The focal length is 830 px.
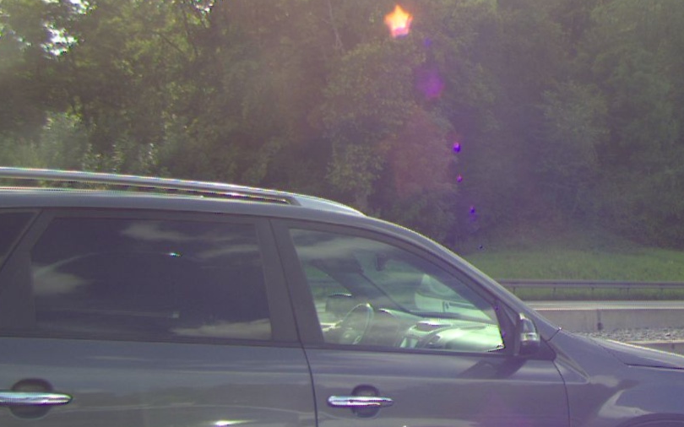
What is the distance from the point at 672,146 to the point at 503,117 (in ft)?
41.0

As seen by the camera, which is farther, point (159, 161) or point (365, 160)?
point (365, 160)

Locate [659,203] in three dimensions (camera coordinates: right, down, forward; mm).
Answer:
(22434, -774, 56180)

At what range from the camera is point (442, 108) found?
50265mm

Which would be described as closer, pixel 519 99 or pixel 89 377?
pixel 89 377

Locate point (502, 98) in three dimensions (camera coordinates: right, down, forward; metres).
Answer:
(11.43, -7.84, 58.28)

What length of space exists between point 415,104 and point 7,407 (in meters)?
44.8

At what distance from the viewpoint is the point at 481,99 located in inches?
2227

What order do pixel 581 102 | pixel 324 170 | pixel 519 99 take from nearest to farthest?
pixel 324 170 → pixel 581 102 → pixel 519 99

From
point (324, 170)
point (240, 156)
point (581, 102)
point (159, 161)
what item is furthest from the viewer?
point (581, 102)

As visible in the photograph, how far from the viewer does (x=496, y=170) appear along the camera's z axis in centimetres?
5724

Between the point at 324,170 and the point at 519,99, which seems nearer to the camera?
the point at 324,170

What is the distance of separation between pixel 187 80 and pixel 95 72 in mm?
5657

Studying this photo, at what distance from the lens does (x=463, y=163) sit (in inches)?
2104

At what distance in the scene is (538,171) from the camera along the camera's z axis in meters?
57.0

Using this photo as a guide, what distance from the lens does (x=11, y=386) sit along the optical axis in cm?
257

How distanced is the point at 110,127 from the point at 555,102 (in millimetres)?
28309

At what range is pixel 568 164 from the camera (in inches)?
2191

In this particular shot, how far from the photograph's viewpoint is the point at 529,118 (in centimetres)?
5922

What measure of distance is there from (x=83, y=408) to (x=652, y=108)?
195 feet

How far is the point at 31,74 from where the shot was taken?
53.5 meters

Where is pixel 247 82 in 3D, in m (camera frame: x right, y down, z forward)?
(-4.93, -6.86, 47.74)

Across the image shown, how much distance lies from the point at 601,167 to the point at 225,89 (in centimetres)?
2797
